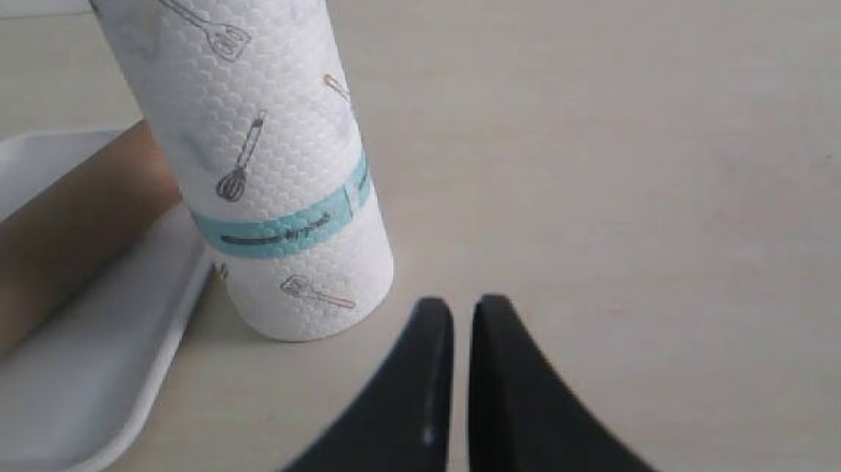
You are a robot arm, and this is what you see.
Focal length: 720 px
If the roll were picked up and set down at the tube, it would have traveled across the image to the left.
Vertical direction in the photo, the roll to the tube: down.
